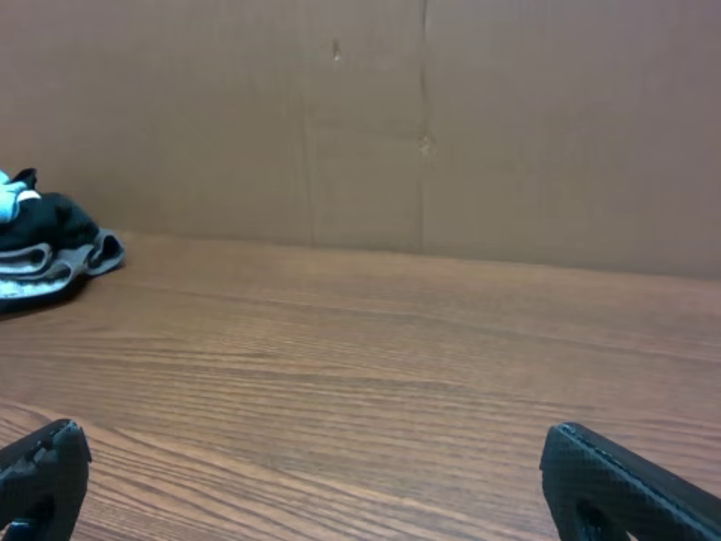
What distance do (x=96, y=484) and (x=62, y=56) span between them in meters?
0.600

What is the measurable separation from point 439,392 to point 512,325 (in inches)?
5.26

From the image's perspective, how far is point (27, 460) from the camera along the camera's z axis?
0.234 ft

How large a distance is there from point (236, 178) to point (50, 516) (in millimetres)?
620

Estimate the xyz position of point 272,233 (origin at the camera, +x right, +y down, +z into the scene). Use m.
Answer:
(-0.126, -0.053, 0.689)

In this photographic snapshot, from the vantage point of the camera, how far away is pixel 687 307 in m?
0.521

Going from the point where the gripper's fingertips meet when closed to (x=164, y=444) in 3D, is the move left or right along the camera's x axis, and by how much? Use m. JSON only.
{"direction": "left", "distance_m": 0.134}

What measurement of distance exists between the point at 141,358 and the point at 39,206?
25.4cm

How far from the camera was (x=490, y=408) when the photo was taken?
0.382m

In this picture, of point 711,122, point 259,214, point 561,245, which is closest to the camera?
point 711,122

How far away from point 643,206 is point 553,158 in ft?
0.369

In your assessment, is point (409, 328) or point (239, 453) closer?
point (239, 453)

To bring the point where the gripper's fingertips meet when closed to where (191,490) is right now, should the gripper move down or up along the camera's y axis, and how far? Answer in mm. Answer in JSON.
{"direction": "down", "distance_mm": 109}

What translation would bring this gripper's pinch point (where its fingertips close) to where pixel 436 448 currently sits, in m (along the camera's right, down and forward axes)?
(0.061, 0.089, 0.250)

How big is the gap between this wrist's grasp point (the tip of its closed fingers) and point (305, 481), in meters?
0.246

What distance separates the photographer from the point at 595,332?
0.477 metres

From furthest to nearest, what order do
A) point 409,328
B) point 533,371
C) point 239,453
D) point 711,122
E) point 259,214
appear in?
1. point 259,214
2. point 711,122
3. point 409,328
4. point 533,371
5. point 239,453

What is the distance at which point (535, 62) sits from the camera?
53.0 centimetres

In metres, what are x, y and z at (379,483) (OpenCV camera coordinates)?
(0.012, 0.137, 0.316)

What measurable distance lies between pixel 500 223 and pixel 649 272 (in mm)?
175

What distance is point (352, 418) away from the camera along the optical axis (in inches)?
14.60

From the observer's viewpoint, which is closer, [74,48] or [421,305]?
[421,305]

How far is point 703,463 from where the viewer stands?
1.106 feet

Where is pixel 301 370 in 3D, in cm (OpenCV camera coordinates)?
(-5.2, 8.7, 42.3)

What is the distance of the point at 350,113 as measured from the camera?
592 mm

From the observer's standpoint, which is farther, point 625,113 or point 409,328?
point 625,113

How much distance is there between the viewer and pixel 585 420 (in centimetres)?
37.2
